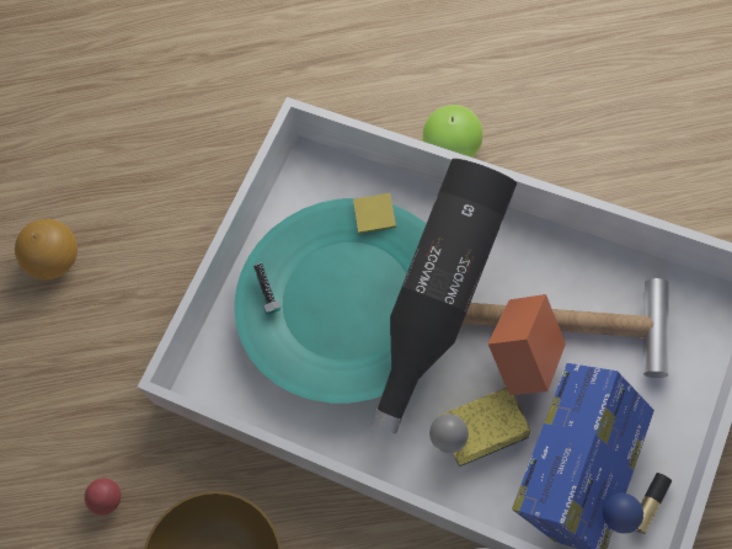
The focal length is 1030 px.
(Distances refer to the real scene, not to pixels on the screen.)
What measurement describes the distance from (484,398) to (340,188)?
328 mm

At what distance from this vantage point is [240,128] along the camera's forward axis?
1.35 meters

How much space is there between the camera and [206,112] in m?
1.36

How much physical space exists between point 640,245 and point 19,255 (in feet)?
2.44

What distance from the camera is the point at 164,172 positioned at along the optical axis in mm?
1331

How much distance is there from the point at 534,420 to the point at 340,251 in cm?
30.0

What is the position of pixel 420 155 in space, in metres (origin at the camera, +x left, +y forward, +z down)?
(-0.065, 1.245, -0.143)

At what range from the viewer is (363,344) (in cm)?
118.5

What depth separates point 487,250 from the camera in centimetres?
111.4

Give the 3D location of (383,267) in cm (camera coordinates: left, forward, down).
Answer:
(-2.0, 122.7, -0.8)

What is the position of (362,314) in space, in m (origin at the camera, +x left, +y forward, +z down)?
(0.004, 1.202, 0.046)

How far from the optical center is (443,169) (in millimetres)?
1252

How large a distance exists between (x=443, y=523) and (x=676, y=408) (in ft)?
0.96

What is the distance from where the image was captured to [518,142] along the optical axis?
130.7cm

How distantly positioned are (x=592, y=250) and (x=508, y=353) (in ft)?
0.70

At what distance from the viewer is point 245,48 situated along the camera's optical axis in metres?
1.39

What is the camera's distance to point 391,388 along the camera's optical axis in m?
1.12
